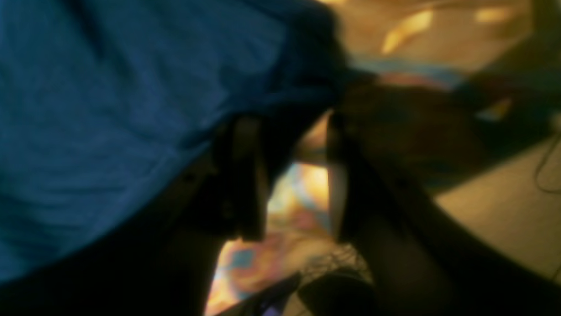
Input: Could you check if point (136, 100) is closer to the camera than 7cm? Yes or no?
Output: no
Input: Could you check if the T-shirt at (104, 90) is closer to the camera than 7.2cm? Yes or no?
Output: no
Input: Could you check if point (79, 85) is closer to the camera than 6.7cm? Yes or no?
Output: no
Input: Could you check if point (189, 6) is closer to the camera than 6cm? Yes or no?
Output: no
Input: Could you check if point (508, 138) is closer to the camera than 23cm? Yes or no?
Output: yes
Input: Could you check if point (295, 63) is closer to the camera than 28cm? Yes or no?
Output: yes
